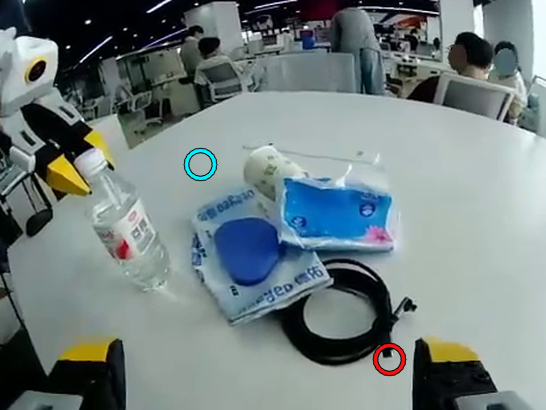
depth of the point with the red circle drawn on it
20.2 centimetres

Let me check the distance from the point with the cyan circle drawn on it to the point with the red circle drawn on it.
54.2 centimetres

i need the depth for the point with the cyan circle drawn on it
59.4 centimetres

